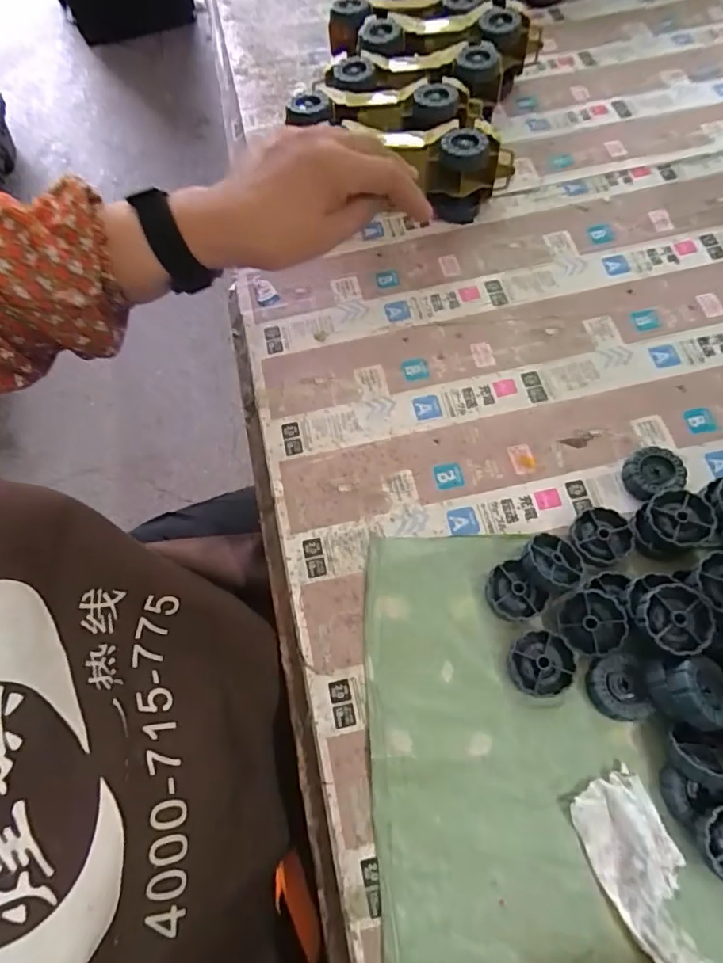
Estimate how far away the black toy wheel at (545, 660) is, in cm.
33.0
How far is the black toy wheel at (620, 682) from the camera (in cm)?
32.0
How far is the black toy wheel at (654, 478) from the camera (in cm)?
37.2
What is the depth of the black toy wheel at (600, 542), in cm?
36.1
